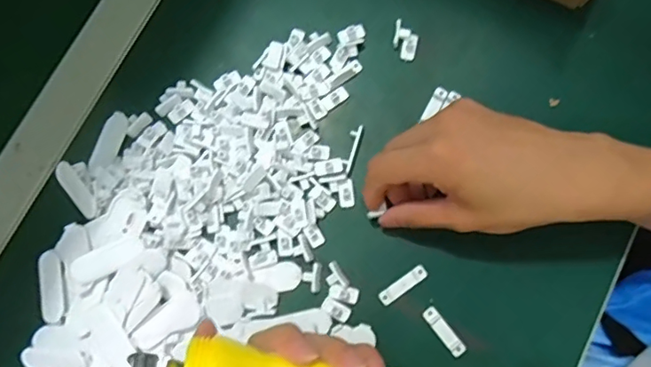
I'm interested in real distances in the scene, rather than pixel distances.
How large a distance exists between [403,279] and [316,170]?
0.101m

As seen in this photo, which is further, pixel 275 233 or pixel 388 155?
pixel 275 233

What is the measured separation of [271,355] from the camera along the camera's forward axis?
262mm

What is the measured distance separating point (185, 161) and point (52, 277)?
4.79 inches

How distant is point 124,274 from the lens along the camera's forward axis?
369 millimetres

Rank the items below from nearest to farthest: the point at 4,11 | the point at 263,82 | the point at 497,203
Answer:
the point at 497,203
the point at 263,82
the point at 4,11

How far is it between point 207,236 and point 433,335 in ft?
0.571

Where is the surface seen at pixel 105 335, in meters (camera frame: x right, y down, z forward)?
(-0.146, 0.101, 0.362)

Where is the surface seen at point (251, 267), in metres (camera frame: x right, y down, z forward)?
(-0.052, 0.059, 0.374)

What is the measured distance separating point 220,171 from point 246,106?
0.052 meters

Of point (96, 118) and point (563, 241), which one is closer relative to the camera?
point (563, 241)

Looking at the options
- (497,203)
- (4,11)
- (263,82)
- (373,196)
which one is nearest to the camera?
(497,203)

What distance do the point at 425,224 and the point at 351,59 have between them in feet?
0.462

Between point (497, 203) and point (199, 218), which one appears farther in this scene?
point (199, 218)

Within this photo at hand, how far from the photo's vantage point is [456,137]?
29.7 centimetres

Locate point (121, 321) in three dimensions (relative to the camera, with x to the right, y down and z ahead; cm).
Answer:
(-13.7, 9.3, 36.3)

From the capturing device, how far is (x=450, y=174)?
296 millimetres

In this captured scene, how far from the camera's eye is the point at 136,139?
15.38 inches

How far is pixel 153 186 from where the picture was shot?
376mm

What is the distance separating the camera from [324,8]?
423 millimetres

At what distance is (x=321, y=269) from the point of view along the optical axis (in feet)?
1.226

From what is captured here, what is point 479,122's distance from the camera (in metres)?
0.303

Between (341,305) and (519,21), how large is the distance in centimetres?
25.6
